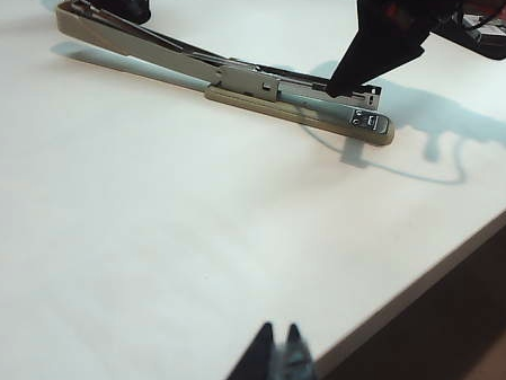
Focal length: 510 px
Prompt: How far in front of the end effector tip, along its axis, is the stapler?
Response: 32.4 cm

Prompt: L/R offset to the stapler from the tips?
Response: left by 6.6 cm

